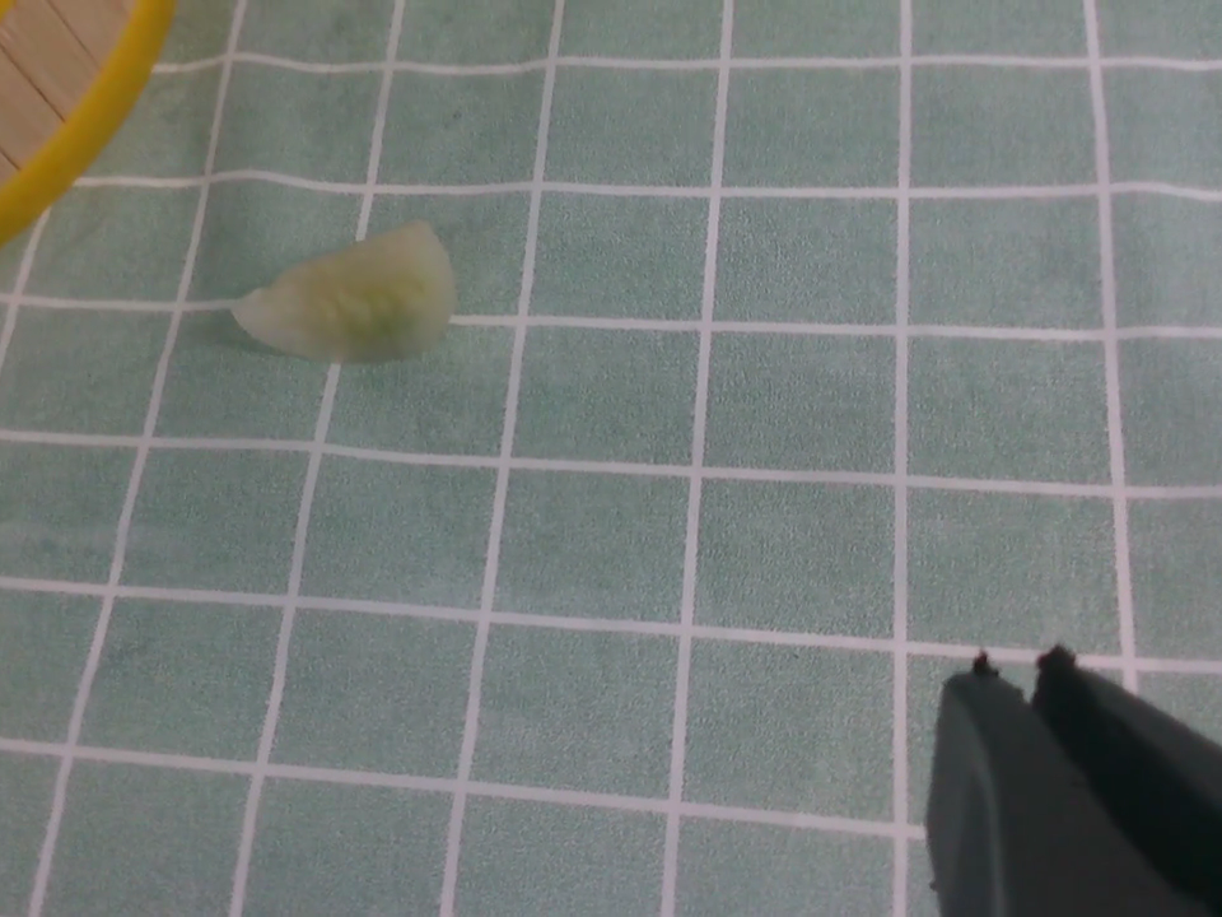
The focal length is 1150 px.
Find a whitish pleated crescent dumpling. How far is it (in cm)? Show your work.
Position in the image: (360, 307)
Opposite edges: (329, 254), (370, 362)
Apparent span = sqrt((370 - 329)^2 + (362 - 254)^2) = 116 px
Physical span ≈ 3.0 cm
Distance from the camera = focal length * physical span / apparent span = 1150 * 3.0 / 116 = 29.7 cm
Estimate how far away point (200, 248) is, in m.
0.330
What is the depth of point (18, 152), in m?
0.326
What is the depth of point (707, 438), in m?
0.288
